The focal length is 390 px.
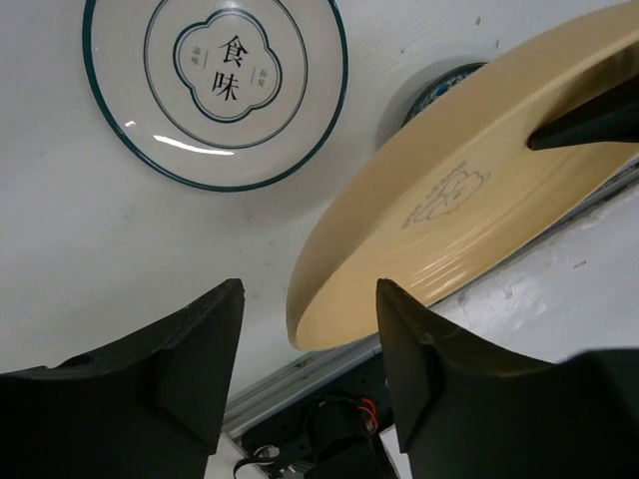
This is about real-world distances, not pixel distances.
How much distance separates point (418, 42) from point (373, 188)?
0.265 metres

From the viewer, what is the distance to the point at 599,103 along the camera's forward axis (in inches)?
5.87

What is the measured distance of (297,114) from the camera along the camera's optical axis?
309 millimetres

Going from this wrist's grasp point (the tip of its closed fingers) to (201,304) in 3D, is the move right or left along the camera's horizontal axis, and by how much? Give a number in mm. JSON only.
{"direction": "left", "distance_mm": 30}

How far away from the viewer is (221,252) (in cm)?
34.2

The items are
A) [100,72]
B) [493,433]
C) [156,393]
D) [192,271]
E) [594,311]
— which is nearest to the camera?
[493,433]

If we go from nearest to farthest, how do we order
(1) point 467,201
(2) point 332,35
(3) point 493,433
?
(3) point 493,433, (1) point 467,201, (2) point 332,35

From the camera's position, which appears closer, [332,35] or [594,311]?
[332,35]

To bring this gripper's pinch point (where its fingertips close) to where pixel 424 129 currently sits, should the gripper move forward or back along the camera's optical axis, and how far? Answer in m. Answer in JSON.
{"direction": "back", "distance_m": 0.050}

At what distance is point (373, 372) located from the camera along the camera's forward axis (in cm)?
43.6

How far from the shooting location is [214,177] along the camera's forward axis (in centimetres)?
30.7

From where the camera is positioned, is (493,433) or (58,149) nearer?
(493,433)

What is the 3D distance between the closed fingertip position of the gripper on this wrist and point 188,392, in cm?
6.6

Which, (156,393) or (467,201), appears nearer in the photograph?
(156,393)

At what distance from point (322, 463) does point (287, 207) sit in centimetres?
22.5

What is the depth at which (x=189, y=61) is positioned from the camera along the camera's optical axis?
0.278m

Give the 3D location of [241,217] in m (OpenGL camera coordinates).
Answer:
(-0.069, 0.024, -0.334)

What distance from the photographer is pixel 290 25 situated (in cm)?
28.5

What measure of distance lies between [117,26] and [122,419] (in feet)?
0.929

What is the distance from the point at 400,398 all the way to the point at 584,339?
20.44 inches

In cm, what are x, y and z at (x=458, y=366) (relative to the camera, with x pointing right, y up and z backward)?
(2.3, -2.0, -6.5)

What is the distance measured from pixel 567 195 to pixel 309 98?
19.4 centimetres

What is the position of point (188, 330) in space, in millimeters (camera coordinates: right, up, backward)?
(-33, -21, -95)

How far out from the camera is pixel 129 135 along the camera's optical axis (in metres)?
0.281

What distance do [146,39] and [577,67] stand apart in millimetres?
274

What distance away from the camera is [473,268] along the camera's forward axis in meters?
0.250

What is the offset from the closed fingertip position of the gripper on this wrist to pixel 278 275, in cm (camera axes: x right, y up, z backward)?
(-3.5, -1.2, -21.4)
